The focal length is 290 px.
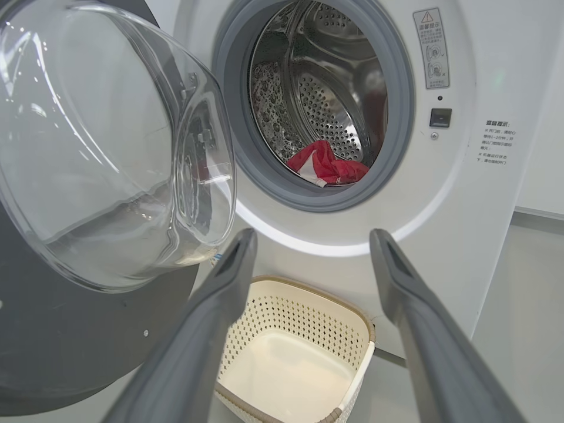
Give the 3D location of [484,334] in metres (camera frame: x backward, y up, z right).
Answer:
(-0.536, -0.241, 0.395)

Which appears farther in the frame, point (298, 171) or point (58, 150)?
point (298, 171)

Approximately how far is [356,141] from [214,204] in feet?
1.707

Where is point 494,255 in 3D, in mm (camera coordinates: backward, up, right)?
(-320, -51, 247)

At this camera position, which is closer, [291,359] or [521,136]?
[521,136]

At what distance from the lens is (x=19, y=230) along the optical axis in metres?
0.174

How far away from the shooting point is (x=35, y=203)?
17.7cm

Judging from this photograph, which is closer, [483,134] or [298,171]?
[483,134]

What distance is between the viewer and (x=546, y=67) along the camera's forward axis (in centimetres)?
22.2

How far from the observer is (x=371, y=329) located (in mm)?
418

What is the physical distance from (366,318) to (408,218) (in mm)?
175

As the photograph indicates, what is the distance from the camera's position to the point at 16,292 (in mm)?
171

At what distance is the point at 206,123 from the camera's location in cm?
31.3

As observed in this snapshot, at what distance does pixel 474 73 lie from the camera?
0.256m

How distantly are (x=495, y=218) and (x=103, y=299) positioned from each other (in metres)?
0.388

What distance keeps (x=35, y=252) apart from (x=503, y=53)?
38.5 centimetres

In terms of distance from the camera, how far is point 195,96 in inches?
11.71

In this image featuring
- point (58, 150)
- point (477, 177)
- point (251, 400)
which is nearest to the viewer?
point (58, 150)

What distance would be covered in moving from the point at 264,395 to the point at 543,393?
0.460 metres

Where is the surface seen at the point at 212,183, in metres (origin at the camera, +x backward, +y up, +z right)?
(-0.308, 0.030, -0.073)

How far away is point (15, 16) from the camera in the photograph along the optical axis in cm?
16.7

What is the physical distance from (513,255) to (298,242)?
619 mm

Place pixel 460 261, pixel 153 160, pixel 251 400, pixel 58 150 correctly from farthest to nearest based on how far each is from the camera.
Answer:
pixel 251 400, pixel 460 261, pixel 153 160, pixel 58 150
